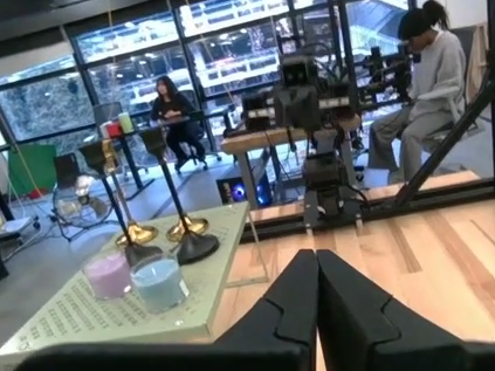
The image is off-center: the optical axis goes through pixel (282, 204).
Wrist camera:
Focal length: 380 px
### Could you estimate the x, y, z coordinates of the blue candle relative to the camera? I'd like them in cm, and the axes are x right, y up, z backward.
(-13.1, -7.4, -39.3)

